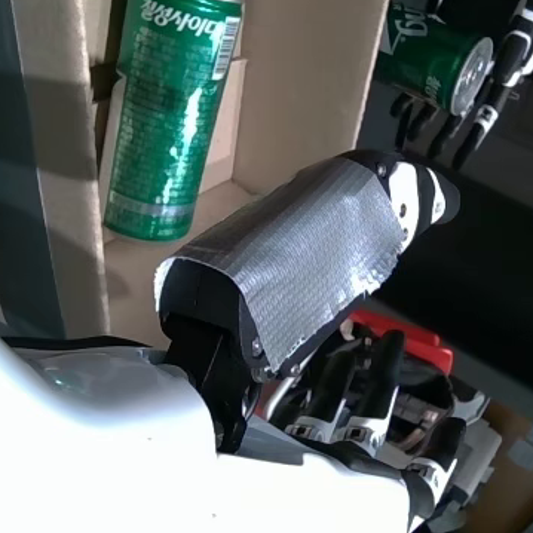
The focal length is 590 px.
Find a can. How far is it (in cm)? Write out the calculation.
Position in the image: (181, 18)
Edges: (122, 95), (216, 116)
Size in the image = √((216 − 122)² + (116 − 95)²) = 96 px
Physical size ≈ 4.4 cm
Depth = focal length × physical size ÷ size in the image = 590 × 4.4 ÷ 96 = 27.0 cm
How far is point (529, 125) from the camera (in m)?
2.33
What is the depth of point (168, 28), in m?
0.25
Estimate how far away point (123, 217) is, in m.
0.29
